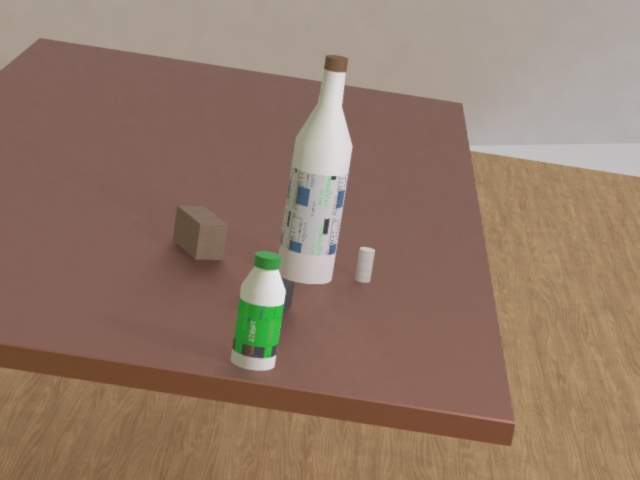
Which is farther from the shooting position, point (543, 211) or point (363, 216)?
point (543, 211)

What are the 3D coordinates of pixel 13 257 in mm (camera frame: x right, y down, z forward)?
(-395, 23, 2397)

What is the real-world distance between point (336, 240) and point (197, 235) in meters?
0.188

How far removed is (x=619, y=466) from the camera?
400.8 centimetres

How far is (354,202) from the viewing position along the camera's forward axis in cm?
294.3

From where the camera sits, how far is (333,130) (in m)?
2.433

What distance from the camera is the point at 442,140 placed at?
11.498ft

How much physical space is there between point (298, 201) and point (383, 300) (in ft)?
0.566

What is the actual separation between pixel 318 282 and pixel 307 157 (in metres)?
0.172

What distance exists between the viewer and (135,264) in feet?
8.026

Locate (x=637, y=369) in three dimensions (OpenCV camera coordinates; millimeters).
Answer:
(800, 326, 4680)

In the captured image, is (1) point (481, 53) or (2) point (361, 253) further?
(1) point (481, 53)

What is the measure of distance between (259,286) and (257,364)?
0.301 feet

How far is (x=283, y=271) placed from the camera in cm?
248.7

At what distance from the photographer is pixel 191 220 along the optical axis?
2.521 metres

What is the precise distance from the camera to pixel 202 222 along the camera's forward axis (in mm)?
2502

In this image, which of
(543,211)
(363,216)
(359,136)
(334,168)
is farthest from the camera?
(543,211)
